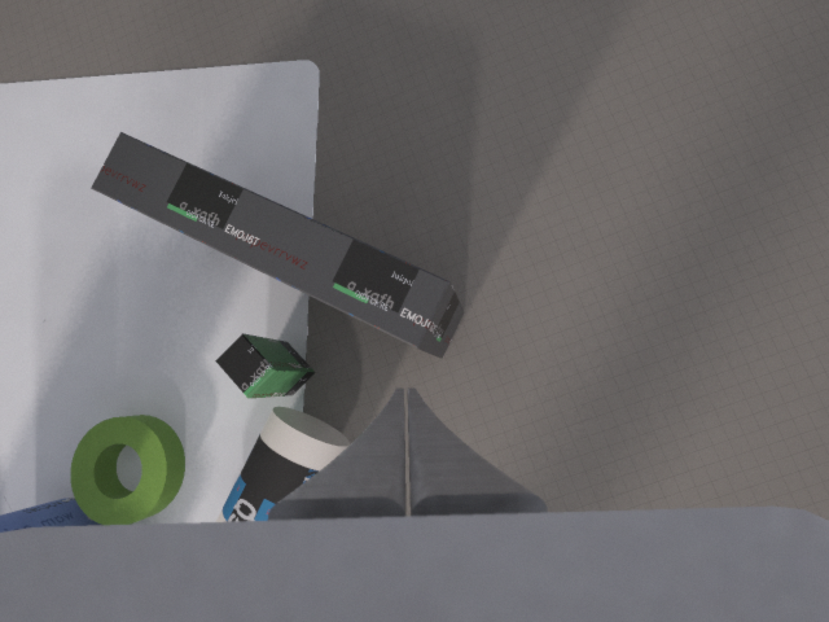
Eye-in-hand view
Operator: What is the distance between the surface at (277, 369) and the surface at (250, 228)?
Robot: about 3 inches
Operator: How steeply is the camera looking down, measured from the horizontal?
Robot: about 78°
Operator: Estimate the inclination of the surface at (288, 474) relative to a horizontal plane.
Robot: about 17°
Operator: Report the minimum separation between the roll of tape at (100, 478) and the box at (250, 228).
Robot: about 4 inches
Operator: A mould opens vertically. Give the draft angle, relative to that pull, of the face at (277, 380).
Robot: about 0°
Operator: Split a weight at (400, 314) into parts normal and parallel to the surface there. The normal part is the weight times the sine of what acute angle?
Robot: about 90°
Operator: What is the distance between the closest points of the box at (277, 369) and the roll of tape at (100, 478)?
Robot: about 3 inches
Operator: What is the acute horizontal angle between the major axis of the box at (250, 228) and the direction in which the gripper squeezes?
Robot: about 28°
